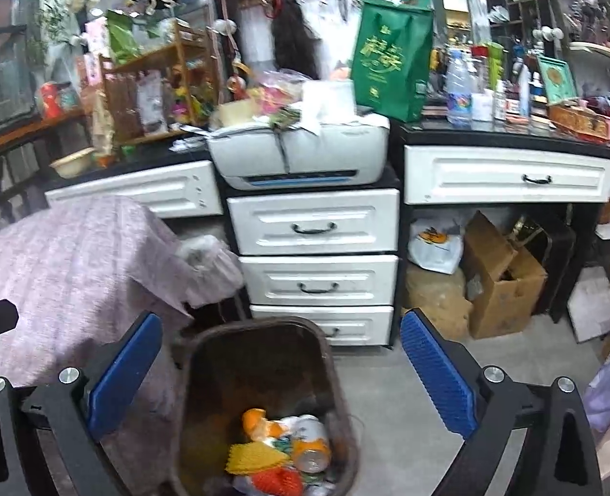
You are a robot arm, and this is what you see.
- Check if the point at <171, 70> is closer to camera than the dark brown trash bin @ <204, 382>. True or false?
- false
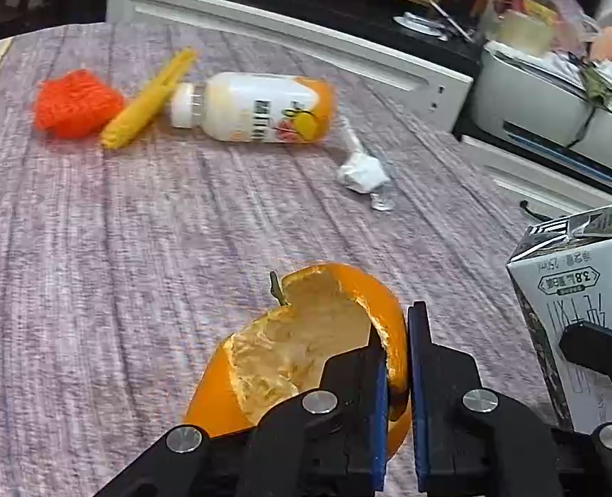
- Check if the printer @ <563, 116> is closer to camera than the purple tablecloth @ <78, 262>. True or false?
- false
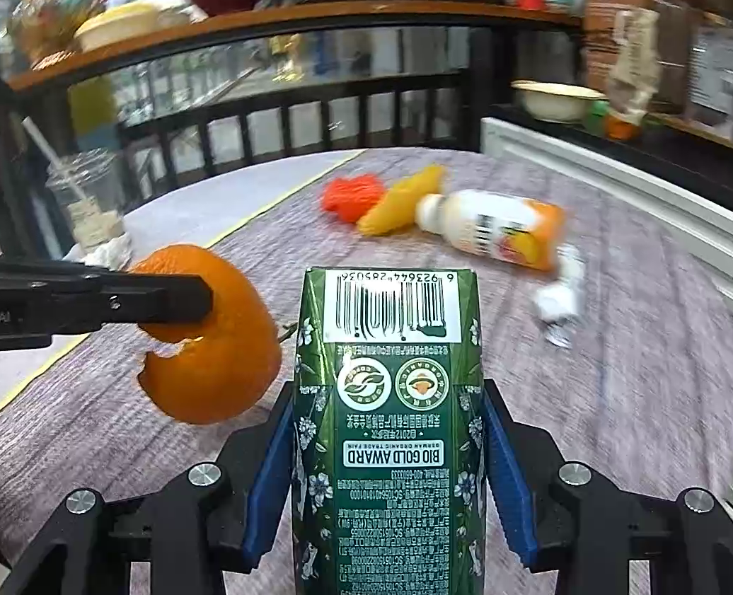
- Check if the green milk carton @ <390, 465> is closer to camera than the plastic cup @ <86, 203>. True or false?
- true
